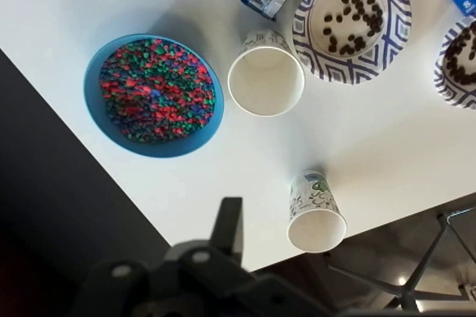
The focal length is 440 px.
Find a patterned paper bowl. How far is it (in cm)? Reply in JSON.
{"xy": [400, 26], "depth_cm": 55.9}
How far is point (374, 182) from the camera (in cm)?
74.2
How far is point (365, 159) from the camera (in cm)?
71.2
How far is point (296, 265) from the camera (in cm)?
180.5
